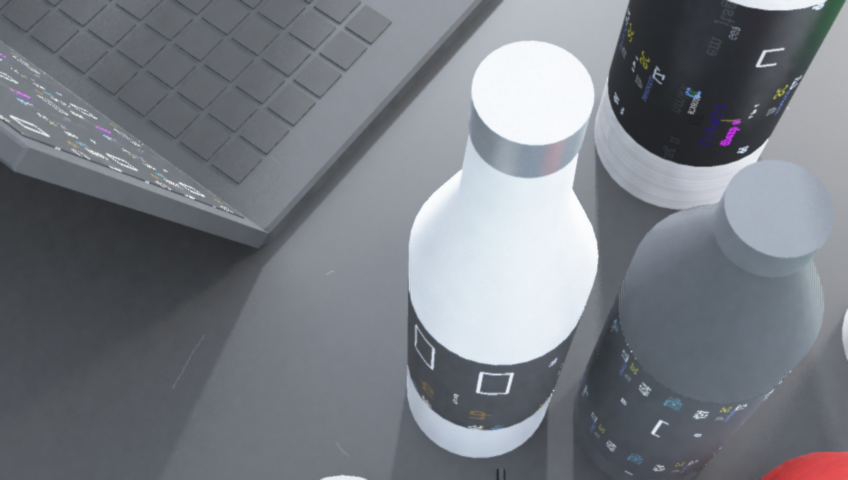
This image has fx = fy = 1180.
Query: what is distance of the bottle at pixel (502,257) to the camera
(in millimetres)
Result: 335 millimetres.
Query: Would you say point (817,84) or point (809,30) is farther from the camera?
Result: Point (817,84).
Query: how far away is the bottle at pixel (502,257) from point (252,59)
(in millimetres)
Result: 256 millimetres.
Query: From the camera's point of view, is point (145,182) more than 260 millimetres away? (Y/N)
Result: Y.
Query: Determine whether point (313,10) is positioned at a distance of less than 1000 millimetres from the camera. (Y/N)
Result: Y.
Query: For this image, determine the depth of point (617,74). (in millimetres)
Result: 494 millimetres.
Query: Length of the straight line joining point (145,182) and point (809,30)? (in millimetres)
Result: 241 millimetres.
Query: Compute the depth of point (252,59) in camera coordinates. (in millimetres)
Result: 551 millimetres.
